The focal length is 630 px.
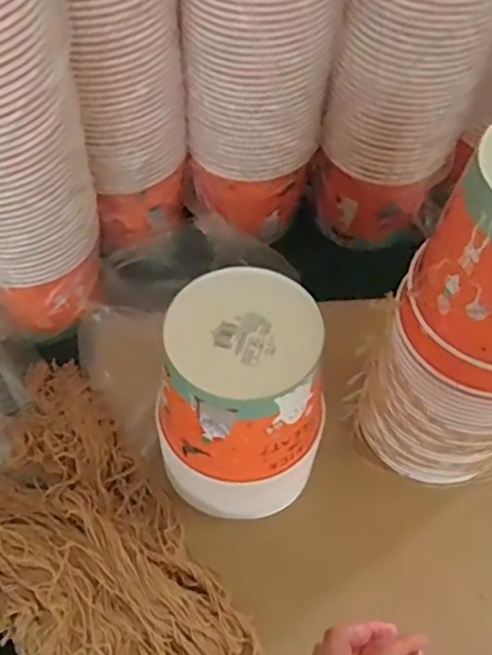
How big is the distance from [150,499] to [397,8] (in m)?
0.54

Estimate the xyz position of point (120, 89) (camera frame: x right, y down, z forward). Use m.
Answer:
(-0.130, -0.238, 0.667)

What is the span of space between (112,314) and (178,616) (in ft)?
1.13

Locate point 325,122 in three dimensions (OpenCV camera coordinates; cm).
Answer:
(8.8, -23.1, 76.7)

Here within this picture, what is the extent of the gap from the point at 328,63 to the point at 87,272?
0.35 metres

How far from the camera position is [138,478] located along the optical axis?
658 mm

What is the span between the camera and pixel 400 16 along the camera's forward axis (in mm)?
648

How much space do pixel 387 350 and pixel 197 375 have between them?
203mm

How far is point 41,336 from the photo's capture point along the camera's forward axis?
0.77m

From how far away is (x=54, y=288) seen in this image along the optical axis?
0.69 metres

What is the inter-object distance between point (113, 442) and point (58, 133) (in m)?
0.31

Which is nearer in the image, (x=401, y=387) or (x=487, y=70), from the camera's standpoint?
(x=401, y=387)

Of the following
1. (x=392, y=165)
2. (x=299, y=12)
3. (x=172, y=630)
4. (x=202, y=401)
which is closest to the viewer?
(x=202, y=401)

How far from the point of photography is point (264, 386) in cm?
48.6

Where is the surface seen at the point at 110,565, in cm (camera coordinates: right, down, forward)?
(-12.7, 22.5, 56.2)

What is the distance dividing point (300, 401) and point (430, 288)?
0.14 metres

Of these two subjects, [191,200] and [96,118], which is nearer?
[96,118]

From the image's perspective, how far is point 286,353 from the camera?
20.00 inches

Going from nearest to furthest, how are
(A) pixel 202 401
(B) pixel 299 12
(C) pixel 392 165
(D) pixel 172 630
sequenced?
(A) pixel 202 401, (D) pixel 172 630, (B) pixel 299 12, (C) pixel 392 165

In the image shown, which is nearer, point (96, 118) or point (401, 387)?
point (401, 387)

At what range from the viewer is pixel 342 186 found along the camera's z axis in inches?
32.90

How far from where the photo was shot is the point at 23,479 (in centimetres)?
64.0

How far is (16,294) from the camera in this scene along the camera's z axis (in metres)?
0.69
